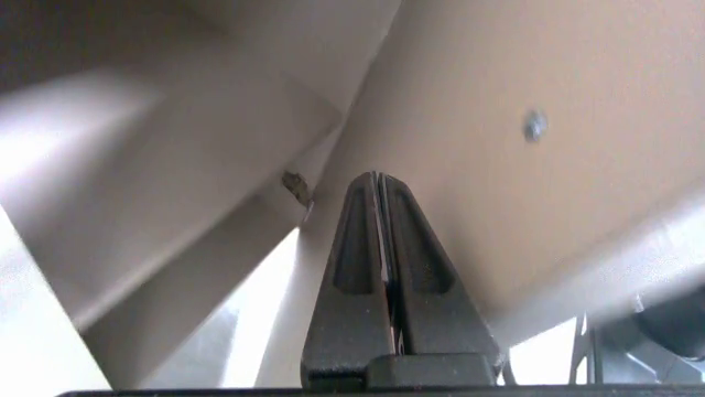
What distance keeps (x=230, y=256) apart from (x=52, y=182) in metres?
0.315

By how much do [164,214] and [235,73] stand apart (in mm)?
247

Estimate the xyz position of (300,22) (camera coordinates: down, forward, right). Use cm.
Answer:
(-24.0, 47.5, -6.8)

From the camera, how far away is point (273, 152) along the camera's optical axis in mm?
413

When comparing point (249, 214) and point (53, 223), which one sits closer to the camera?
point (53, 223)

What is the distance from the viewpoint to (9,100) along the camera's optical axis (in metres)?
0.323

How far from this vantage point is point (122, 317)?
18.83 inches

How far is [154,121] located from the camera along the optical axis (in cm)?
37.4

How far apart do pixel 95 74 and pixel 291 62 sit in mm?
239

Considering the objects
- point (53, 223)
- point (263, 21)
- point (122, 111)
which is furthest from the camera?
point (263, 21)

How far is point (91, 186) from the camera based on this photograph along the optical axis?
30.3 cm

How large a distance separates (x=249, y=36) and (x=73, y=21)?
0.211 metres

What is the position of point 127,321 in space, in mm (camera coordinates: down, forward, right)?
(159, 477, -301)

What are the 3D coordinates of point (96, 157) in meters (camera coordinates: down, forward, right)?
(-0.041, 0.322, -0.231)

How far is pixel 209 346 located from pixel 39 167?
471 mm

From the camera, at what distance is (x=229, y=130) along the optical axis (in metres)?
0.408

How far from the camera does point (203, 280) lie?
54.5cm

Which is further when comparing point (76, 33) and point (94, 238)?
point (76, 33)

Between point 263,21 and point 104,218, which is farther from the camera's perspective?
point 263,21

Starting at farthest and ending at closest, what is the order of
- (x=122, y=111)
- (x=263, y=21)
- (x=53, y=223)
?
(x=263, y=21)
(x=122, y=111)
(x=53, y=223)

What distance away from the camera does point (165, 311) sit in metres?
0.500

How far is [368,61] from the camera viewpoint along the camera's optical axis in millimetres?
453

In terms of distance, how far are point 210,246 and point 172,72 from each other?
275 millimetres
